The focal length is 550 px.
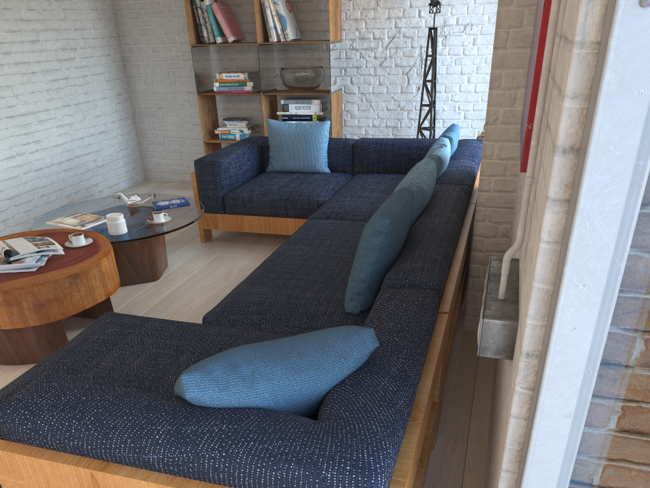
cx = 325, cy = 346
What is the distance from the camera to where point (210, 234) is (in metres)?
4.42

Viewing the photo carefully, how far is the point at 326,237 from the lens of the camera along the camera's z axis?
3073 mm

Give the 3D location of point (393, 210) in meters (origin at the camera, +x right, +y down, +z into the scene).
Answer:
(0.27, -0.54, 2.17)

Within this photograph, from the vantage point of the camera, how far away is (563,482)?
3.26 ft

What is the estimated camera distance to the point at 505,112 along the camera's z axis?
7.96 feet

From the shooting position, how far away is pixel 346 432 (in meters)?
1.26

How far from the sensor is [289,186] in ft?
13.5

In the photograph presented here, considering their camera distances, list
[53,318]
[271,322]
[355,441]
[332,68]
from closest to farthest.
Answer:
[355,441] → [271,322] → [53,318] → [332,68]

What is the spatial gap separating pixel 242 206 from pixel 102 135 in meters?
2.38

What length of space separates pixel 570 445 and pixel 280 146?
398 cm

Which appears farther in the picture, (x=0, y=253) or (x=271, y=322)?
(x=0, y=253)

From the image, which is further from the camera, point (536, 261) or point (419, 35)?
point (419, 35)

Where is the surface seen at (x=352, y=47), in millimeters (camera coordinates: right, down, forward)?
(249, -2699, 4996)

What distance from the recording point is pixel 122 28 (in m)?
5.52

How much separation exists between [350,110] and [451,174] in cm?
237

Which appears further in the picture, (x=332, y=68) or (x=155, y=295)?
(x=332, y=68)

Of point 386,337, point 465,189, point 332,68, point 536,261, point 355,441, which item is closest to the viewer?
point 536,261

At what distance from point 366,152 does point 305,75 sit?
42.6 inches

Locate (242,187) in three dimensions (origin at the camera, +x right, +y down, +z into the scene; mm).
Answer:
(-617, -1195, 4151)

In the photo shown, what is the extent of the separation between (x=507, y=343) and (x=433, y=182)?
1.84 meters

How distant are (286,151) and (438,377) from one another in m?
3.06

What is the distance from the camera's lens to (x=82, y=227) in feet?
11.1

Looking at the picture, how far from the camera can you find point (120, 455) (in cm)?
131
